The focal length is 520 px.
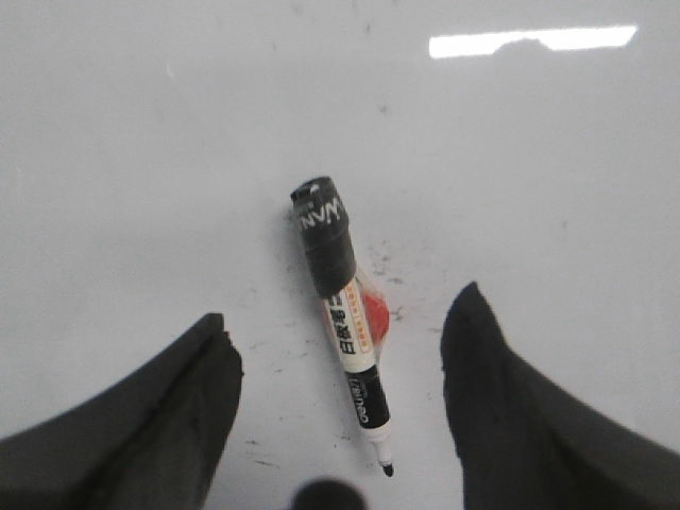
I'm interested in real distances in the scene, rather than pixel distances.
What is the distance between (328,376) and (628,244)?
0.147m

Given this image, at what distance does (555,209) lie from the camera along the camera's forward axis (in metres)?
0.220

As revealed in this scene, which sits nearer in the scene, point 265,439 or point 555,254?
point 555,254

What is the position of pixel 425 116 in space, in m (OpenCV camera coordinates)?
(0.035, -0.047, 0.213)

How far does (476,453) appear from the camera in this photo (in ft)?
0.324

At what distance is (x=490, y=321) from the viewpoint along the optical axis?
0.104 m

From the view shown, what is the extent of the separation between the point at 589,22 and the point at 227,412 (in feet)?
0.608

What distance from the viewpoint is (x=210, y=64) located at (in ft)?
0.703

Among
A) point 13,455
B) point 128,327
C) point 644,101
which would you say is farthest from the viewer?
point 128,327

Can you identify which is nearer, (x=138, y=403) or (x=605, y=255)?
(x=138, y=403)

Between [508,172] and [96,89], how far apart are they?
0.177 metres

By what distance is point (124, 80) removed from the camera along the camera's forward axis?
220 mm

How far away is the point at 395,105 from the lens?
21.3 centimetres

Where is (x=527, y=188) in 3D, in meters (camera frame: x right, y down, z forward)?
(0.078, -0.018, 0.218)

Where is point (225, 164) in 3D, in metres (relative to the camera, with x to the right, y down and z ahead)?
(-0.050, -0.029, 0.227)

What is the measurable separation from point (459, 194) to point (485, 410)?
13.7 centimetres

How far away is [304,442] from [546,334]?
5.16 inches

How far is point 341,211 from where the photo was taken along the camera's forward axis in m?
0.207

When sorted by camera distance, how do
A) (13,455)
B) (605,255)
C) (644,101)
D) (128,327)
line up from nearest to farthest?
1. (13,455)
2. (644,101)
3. (605,255)
4. (128,327)

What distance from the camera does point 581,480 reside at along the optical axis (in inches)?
2.54

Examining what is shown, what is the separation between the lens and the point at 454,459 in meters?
0.262

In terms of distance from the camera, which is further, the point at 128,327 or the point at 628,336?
the point at 128,327

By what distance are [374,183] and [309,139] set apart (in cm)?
3.3
